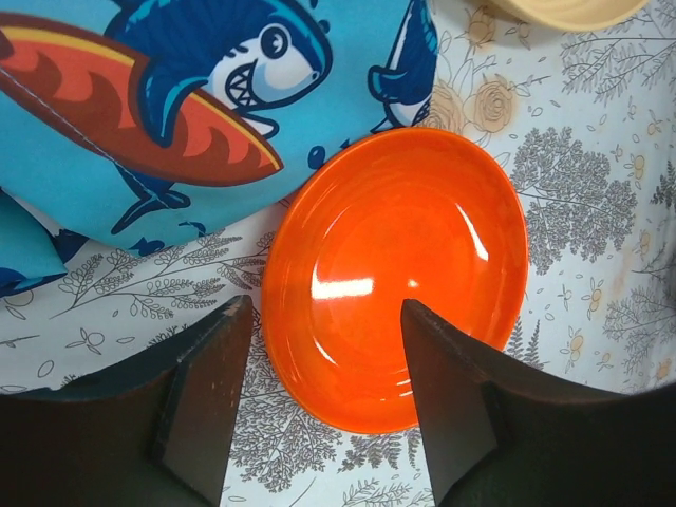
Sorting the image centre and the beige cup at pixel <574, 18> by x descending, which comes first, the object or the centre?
the object

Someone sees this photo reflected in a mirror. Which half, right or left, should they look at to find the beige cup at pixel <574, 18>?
left

